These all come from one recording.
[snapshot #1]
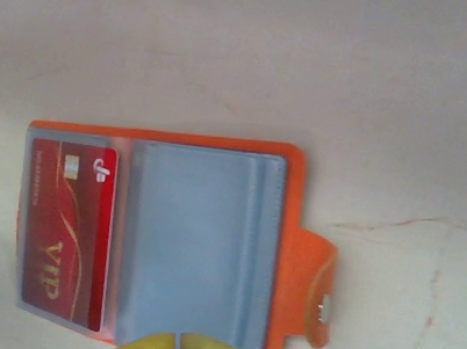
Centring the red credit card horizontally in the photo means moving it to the right.
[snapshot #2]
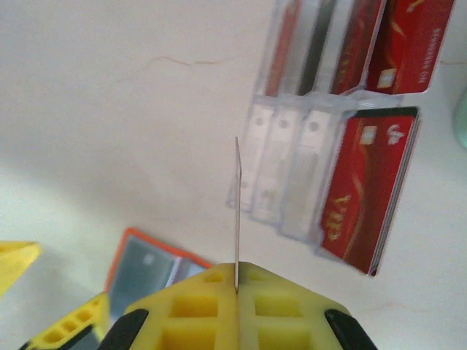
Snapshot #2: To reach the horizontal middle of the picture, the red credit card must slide left.
